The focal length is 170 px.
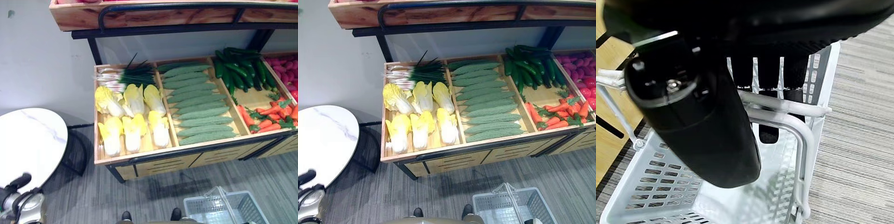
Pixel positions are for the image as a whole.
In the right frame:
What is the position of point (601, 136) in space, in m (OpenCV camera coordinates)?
(-0.397, 0.067, 0.503)

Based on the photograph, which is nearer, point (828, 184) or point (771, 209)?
point (771, 209)

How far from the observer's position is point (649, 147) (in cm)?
28.9

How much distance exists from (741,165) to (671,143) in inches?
1.52

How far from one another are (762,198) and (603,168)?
1.563 ft

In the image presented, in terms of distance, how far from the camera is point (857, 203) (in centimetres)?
57.0

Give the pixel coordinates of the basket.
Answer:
(665,206)

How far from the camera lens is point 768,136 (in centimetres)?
14.2

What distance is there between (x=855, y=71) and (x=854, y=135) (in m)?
0.404

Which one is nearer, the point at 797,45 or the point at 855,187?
the point at 797,45

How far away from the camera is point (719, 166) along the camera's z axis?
3.26 inches

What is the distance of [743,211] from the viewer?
445 millimetres

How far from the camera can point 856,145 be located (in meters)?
0.681

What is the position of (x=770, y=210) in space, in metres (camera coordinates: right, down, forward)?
(0.066, 0.254, 0.443)

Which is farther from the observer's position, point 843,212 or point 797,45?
point 843,212

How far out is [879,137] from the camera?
0.697m

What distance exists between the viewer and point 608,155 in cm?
54.3

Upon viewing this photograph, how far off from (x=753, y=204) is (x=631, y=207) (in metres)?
0.280
